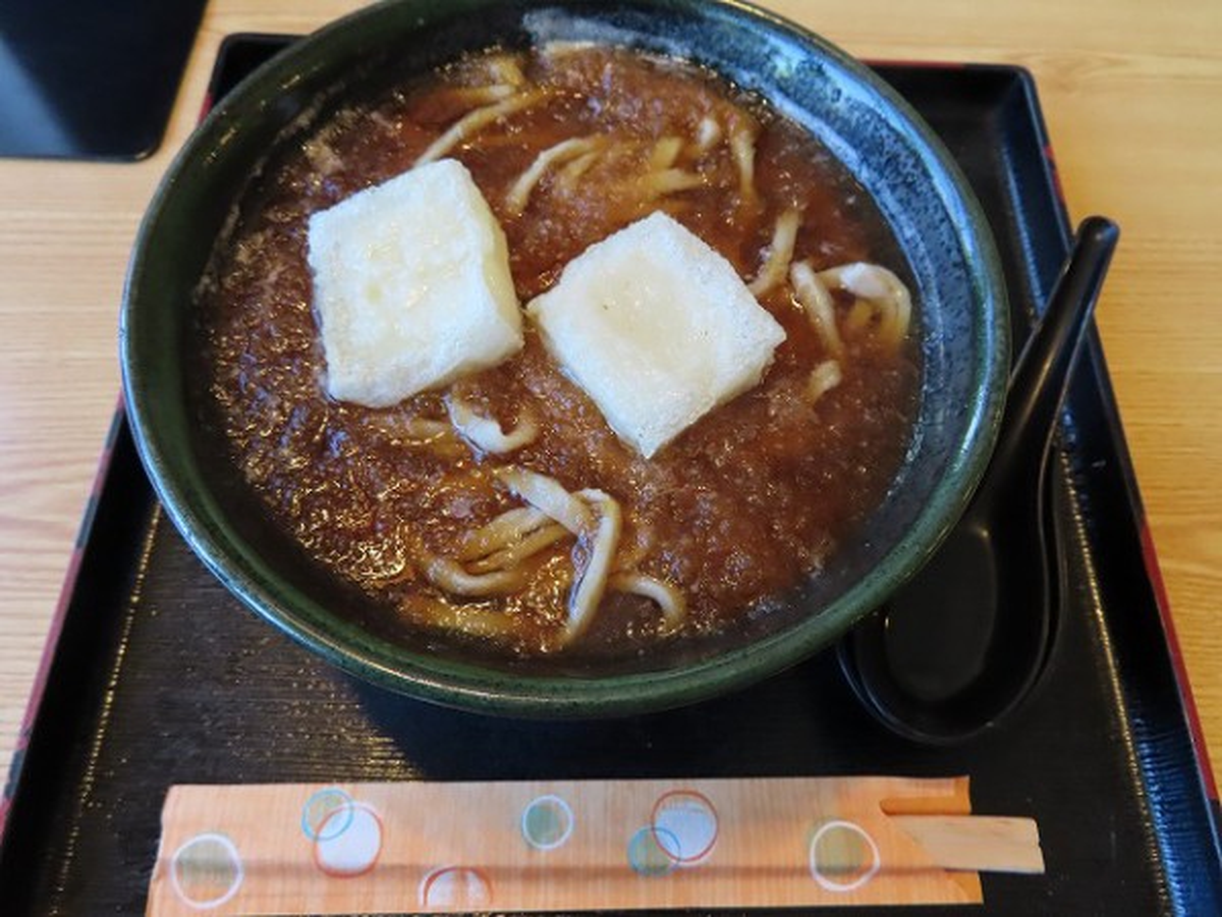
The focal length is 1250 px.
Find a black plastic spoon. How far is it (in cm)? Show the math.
Location: (986, 555)
Opposite edges: (921, 738), (1108, 221)
Size in pixels = sqrt((1108 - 921)^2 + (738 - 221)^2) = 550 px
Physical size: about 13.6 cm
Depth = focal length * physical size / size in pixels = 1250 * 13.6 / 550 = 30.9 cm
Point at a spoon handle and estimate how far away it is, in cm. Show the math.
Location: (1051, 353)
Opposite edges: (1003, 481), (1102, 217)
Size in pixels = sqrt((1102 - 1003)^2 + (481 - 217)^2) = 282 px
Physical size: about 7.2 cm
Depth = focal length * physical size / size in pixels = 1250 * 7.2 / 282 = 31.9 cm
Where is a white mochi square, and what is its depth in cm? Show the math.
Location: (656, 331)
Opposite edges: (557, 284), (758, 380)
Size in pixels = sqrt((758 - 557)^2 + (380 - 284)^2) = 223 px
Physical size: about 5.3 cm
Depth = focal length * physical size / size in pixels = 1250 * 5.3 / 223 = 29.7 cm
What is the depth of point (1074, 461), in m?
0.338
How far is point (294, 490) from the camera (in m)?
0.284
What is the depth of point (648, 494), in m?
0.284
